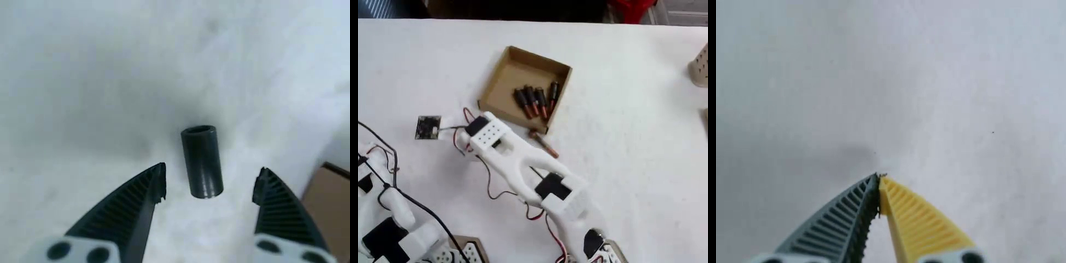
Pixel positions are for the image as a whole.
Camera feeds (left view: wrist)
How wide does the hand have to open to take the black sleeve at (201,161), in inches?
Something like 0.7 in.
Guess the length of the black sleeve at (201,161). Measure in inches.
Around 1.5 in, longest side.
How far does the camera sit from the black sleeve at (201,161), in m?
0.123 m.
